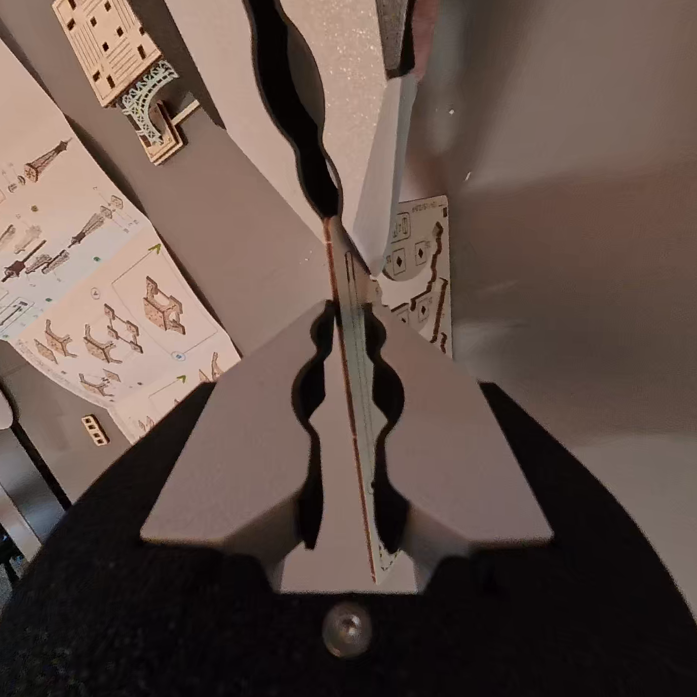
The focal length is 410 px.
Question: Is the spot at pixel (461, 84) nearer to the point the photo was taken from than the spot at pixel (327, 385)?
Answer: Yes.

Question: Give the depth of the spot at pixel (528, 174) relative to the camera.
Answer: 0.181 metres.

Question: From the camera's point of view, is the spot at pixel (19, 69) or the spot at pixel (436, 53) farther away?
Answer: The spot at pixel (19, 69).

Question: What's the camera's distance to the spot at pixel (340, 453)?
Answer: 0.281 metres.

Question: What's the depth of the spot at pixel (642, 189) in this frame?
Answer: 0.169 metres.

